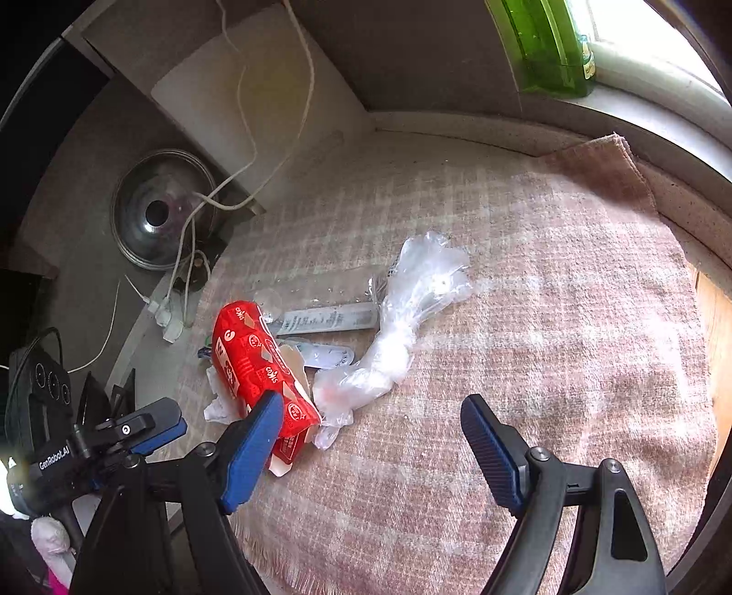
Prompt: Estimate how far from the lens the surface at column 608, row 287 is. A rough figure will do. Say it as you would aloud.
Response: sixteen centimetres

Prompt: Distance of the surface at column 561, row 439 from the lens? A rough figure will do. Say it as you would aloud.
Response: thirteen centimetres

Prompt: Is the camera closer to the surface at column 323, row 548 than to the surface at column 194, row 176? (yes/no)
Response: yes

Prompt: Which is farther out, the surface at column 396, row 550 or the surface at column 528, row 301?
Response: the surface at column 528, row 301

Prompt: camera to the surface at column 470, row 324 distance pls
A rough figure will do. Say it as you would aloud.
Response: twenty-one centimetres

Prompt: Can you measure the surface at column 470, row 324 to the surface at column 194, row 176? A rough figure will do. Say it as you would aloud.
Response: sixty-six centimetres

